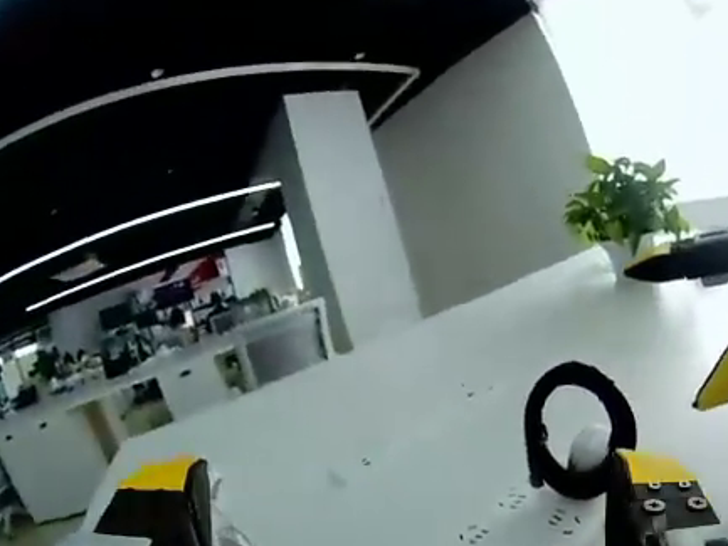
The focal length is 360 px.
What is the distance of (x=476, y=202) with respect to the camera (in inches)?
110.05

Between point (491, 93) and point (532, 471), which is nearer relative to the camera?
point (532, 471)

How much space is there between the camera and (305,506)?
0.33m

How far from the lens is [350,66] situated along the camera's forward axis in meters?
2.54

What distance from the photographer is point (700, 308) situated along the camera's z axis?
44.0 cm

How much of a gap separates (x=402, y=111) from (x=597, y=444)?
3479 mm

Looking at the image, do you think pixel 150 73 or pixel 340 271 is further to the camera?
pixel 340 271

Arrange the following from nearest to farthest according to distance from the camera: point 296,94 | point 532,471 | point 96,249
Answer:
point 532,471 < point 296,94 < point 96,249

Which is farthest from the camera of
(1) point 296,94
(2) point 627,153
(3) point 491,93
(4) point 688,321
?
(1) point 296,94

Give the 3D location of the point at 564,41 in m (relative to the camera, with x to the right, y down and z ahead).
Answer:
(1.306, -1.639, 1.774)

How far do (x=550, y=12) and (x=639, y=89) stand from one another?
0.86 metres

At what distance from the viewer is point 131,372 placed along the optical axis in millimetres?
2128

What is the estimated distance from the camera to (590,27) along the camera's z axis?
1561mm

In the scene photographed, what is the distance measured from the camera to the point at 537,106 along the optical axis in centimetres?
207.8

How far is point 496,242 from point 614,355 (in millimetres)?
2425

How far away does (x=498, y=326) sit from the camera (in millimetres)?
796

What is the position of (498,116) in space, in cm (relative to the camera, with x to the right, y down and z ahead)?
(98.2, -120.1, 237.0)

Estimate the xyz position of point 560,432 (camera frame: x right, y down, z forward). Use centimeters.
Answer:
(21.4, 17.4, 31.9)

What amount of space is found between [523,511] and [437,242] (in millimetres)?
3209

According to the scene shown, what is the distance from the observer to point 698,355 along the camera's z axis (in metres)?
0.32

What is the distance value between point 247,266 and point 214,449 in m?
4.79

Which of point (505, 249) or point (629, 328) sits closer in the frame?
point (629, 328)

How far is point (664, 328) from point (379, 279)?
2535 millimetres
